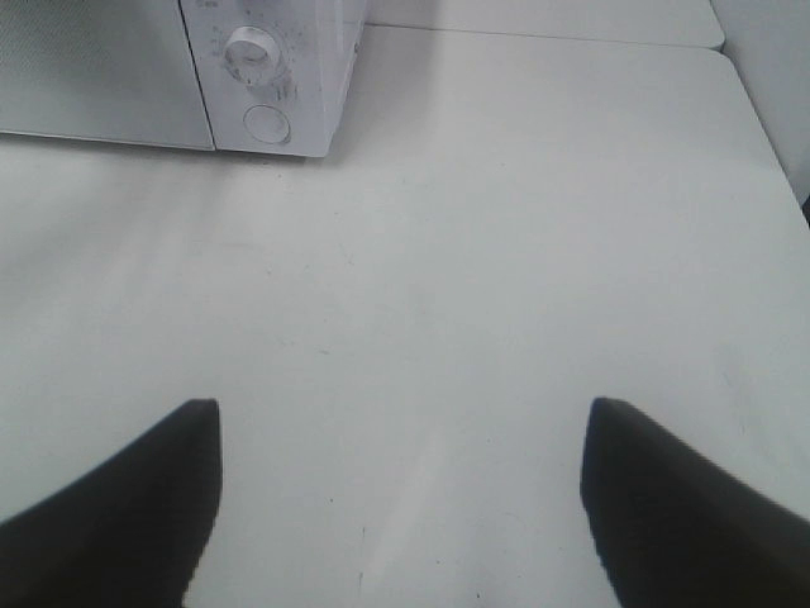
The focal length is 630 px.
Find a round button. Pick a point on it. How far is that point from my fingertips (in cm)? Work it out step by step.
Where the fingertips would meet: pixel (406, 443), depth ≈ 12.0 cm
Round button: pixel (263, 123), depth ≈ 49.8 cm
Forward = object depth - fingertip depth = 49.8 - 12.0 = 37.8 cm
Right of the fingertips ≈ -11.1 cm
Down from the fingertips ≈ -15.4 cm
Distance = √(forward² + right² + down²) = √(37.8² + (-11.1)² + (-15.4)²) = 42.3 cm
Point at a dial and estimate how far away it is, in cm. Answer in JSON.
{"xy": [251, 52], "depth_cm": 43.3}
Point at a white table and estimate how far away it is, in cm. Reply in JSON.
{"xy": [532, 253], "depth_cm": 48.0}
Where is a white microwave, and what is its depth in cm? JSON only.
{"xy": [153, 70], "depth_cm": 47.0}
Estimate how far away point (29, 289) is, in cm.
44.7
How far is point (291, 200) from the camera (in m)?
0.511
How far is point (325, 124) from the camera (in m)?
0.496
